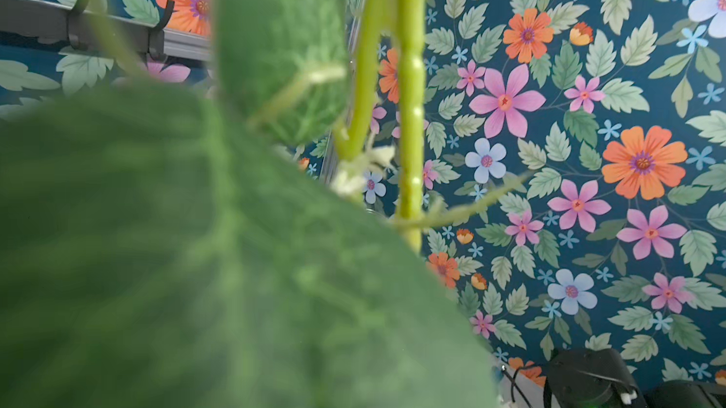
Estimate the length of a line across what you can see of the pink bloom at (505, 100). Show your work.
Real size ≈ 14.5 cm
Opposite edges: (489, 68), (524, 136)
Size in pixels = √((524 - 489)² + (136 - 68)²) = 76 px
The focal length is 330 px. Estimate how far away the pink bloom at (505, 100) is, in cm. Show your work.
Distance = focal length × real size / size in pixels = 330 × 14.5 / 76 = 63.0 cm
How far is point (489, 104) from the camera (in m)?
0.662
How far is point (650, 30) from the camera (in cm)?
52.0
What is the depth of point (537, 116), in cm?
62.3
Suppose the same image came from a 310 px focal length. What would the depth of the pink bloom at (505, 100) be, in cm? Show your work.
Distance = focal length × real size / size in pixels = 310 × 14.5 / 76 = 59.1 cm
